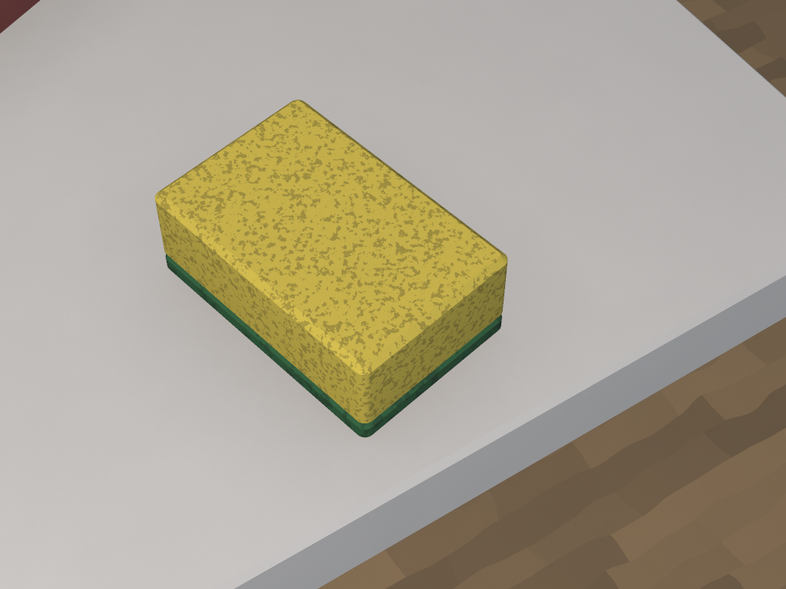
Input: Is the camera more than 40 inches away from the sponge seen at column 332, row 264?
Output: Nope
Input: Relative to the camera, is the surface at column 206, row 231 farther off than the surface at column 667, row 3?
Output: Nope
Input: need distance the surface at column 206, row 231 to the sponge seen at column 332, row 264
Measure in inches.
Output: 1.4 inches
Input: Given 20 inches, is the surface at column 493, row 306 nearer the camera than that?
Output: Yep
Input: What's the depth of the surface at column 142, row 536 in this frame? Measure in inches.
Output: 15.5 inches
